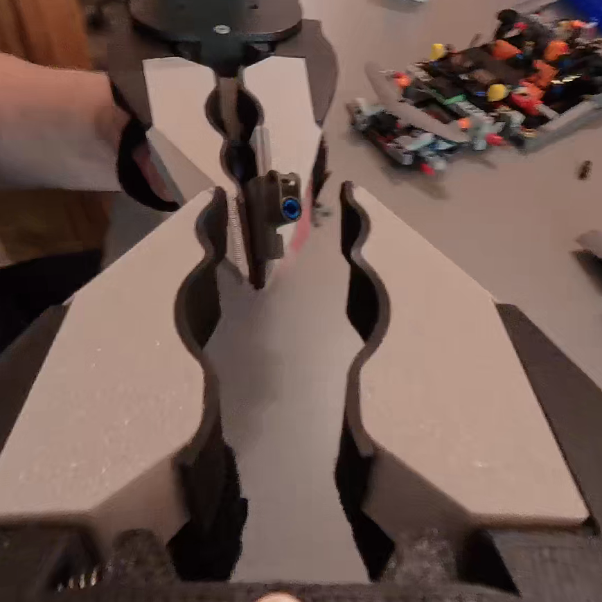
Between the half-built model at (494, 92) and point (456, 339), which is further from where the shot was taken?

The half-built model at (494, 92).

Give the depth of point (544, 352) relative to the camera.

8.7 cm.

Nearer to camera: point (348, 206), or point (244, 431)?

Point (348, 206).

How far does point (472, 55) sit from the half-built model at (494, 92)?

4.9 cm.

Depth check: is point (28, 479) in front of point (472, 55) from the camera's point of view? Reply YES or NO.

YES.

